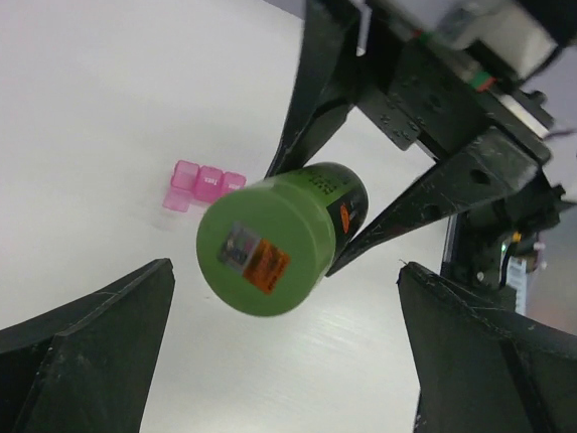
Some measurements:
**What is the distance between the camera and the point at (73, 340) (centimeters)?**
approximately 8.0 centimeters

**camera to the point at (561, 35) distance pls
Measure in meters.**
approximately 0.114 meters

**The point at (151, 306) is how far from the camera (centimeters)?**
approximately 12.6 centimeters

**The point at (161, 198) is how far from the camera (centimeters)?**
approximately 47.1 centimeters

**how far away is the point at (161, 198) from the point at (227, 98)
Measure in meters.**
approximately 0.186 meters

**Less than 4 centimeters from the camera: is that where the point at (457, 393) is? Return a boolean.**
false

